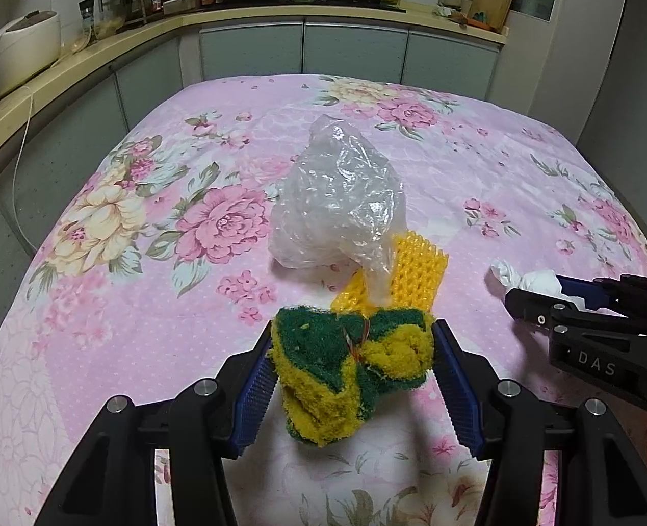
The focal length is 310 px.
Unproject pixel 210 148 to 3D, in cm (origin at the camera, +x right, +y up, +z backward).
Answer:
(-11.5, 11.3, -28.6)

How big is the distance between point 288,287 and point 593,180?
0.42 metres

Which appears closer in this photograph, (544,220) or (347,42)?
(544,220)

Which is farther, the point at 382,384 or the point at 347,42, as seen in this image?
the point at 347,42

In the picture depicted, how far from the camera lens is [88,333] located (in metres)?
0.16

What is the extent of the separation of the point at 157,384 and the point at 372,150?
0.17 meters

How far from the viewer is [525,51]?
722 millimetres

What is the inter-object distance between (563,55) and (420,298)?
1074mm

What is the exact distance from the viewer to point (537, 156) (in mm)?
315

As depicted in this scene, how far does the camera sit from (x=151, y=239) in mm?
211

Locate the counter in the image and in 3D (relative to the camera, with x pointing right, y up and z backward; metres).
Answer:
[253,14], at (-0.255, 0.807, -0.778)

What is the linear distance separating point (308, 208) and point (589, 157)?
8.772 ft

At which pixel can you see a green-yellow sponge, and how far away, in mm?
(355,366), 89 mm

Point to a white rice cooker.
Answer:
(19, 47)

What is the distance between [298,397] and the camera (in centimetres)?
8.5

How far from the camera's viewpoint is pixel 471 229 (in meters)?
0.23

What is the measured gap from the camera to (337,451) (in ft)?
0.42

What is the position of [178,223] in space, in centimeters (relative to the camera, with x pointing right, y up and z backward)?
(-11.1, 2.9, -22.1)

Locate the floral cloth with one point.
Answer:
(151, 228)

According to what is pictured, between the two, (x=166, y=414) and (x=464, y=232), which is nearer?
(x=166, y=414)

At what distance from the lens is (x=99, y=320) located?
16.7 cm
